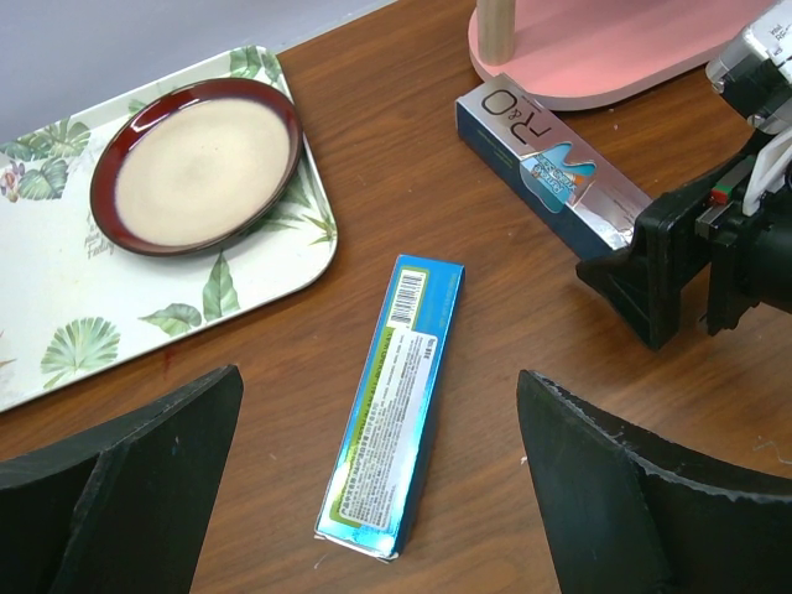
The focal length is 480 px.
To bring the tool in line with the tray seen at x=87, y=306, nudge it left.
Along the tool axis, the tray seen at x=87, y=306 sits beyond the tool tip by nineteen centimetres.
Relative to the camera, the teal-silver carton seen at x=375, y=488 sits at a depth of twenty-eight centimetres.
